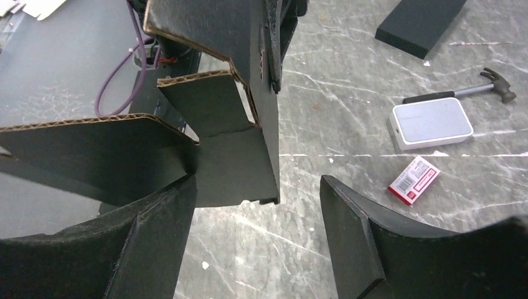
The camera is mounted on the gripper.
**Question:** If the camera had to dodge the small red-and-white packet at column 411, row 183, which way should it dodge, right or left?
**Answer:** Left

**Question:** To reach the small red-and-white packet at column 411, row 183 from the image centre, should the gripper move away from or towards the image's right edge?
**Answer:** Towards

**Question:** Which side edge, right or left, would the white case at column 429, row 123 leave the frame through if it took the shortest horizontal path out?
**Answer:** Right

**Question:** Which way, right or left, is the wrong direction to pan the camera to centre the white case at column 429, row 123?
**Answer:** Left

